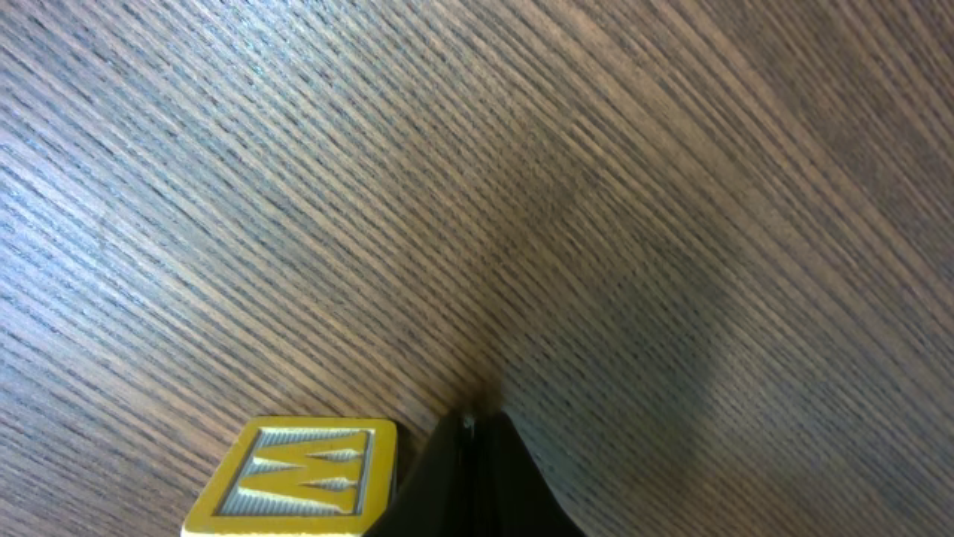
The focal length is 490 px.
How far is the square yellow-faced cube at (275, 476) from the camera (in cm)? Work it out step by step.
True size ≈ 3.0 cm
Edge pixels: (212, 476), (392, 476)
Size in pixels = 392 - 212 = 180 px
Depth = focal length · true size / size in pixels = 490 · 3.0 / 180 = 8.2 cm
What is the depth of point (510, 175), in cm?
8.9
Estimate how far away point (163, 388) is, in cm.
9.4
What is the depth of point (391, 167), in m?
0.09
